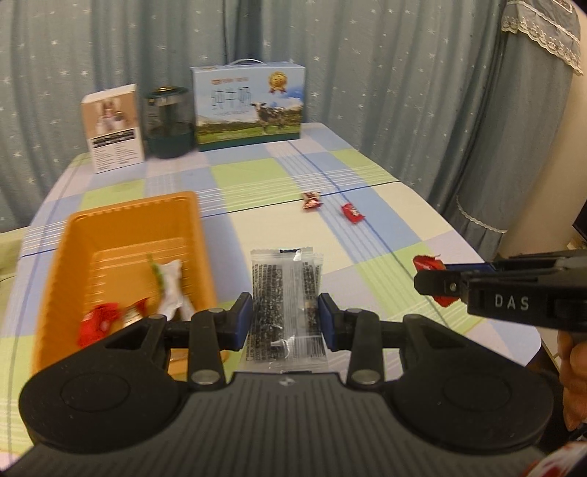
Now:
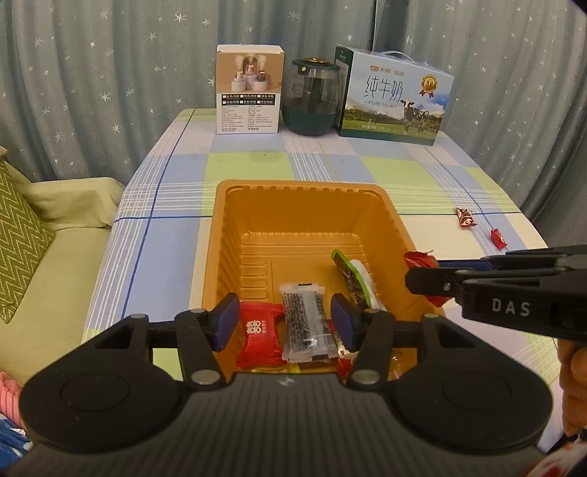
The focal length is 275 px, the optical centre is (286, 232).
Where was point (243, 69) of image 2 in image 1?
[103, 113]
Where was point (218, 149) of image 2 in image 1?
[93, 187]
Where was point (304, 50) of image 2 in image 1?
[172, 78]
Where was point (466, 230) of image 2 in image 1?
[312, 212]
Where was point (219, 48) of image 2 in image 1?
[83, 99]
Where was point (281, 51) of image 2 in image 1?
[131, 90]
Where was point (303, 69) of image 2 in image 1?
[151, 100]
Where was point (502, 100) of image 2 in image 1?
[389, 78]
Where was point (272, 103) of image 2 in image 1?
[133, 136]
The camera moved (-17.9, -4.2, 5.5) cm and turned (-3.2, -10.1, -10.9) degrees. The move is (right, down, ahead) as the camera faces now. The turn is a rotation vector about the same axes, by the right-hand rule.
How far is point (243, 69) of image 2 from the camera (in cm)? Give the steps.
Same point in image 1: (103, 113)
Lens distortion: too large to triangulate
Depth ≈ 46.3 cm
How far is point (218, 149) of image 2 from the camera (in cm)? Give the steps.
Same point in image 1: (93, 187)
Lens distortion: too large to triangulate
Depth ≈ 50.5 cm
